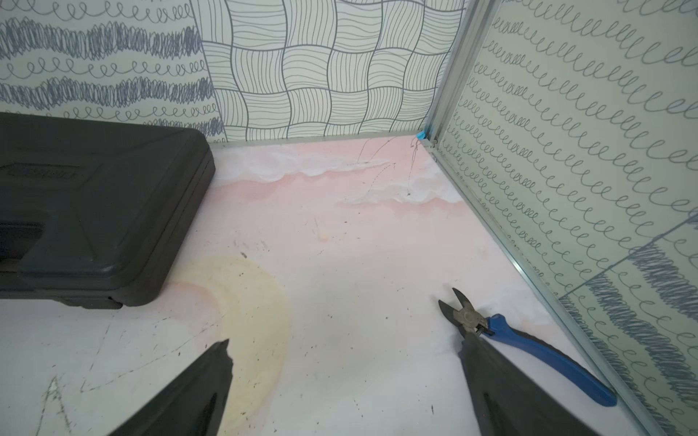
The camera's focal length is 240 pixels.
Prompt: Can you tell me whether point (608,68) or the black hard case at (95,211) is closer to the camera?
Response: The black hard case at (95,211), I think.

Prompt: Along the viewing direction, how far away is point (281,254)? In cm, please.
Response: Roughly 27.1 centimeters.

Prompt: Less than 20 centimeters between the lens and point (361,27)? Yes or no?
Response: No

